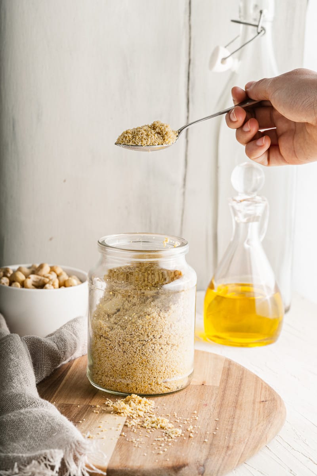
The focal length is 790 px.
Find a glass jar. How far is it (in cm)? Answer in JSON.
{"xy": [141, 314], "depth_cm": 64.3}
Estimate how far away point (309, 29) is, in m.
0.950
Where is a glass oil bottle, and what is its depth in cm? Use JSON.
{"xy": [245, 273], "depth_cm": 80.1}
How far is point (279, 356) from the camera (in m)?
0.777
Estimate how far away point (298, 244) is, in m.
1.018
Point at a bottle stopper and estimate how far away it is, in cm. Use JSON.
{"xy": [247, 179], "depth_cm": 80.2}
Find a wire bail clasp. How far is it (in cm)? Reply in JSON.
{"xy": [258, 33], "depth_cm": 84.7}
